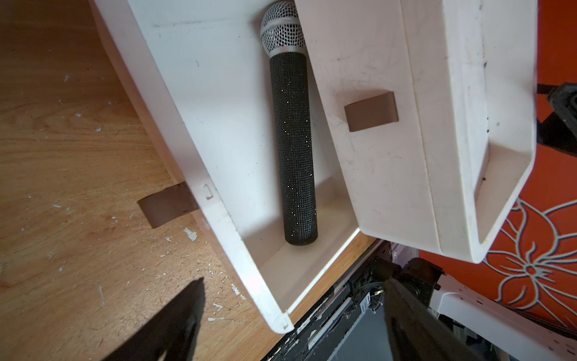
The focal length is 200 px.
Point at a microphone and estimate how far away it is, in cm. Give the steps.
Position in the image: (293, 150)
Edges: (275, 125), (310, 120)
Apparent span = sqrt((310 - 275)^2 + (125 - 120)^2) = 35 px
Real span ≈ 3.7 cm
Distance = focal length * real span / apparent span = 200 * 3.7 / 35 = 21.1 cm
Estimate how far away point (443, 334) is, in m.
0.06
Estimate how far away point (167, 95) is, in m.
0.12
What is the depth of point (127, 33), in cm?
10.4
